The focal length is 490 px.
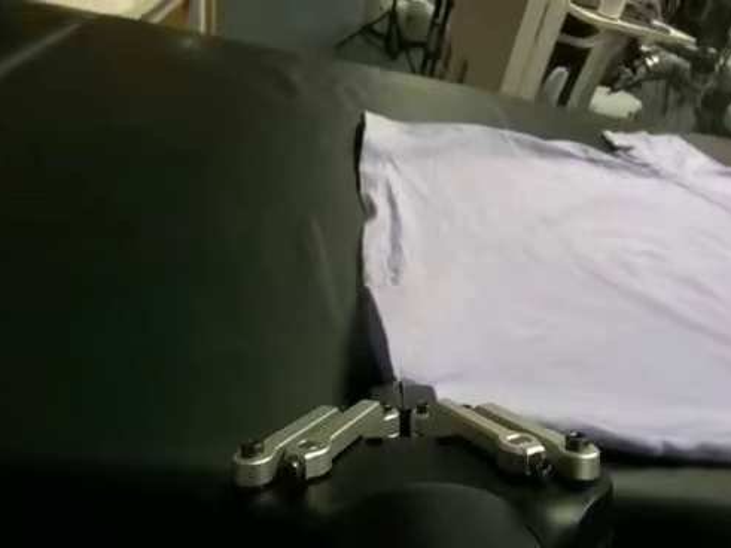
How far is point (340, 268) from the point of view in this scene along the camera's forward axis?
1.126 ft

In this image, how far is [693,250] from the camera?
0.447 m

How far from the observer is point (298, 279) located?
328 mm

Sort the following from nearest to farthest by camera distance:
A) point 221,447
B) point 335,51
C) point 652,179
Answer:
point 221,447 < point 652,179 < point 335,51

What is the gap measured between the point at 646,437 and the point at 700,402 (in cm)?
6.7

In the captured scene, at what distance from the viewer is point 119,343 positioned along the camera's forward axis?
0.266 m

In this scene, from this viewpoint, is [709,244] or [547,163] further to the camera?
[547,163]

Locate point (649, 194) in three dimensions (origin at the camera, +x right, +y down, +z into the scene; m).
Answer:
(0.309, -0.086, 0.517)

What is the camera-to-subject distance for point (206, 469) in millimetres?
225

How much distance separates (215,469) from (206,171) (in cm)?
25.6

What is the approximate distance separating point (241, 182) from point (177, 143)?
0.254 feet

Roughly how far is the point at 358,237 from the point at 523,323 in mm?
136

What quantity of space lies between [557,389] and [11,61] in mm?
573

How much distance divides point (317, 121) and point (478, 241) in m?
0.226

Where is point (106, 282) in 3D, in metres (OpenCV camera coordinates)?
(-0.155, 0.005, 0.296)

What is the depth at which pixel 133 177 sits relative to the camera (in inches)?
14.88

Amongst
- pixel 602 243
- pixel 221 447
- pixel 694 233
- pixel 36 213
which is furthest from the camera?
pixel 694 233

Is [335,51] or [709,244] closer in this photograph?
[709,244]

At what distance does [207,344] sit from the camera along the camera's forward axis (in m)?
0.276

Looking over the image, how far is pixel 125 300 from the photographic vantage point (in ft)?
0.947

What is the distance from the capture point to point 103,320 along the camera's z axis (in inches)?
10.83

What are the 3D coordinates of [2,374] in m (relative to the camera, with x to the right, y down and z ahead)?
(-0.177, 0.049, 0.241)

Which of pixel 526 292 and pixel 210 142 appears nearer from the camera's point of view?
pixel 526 292
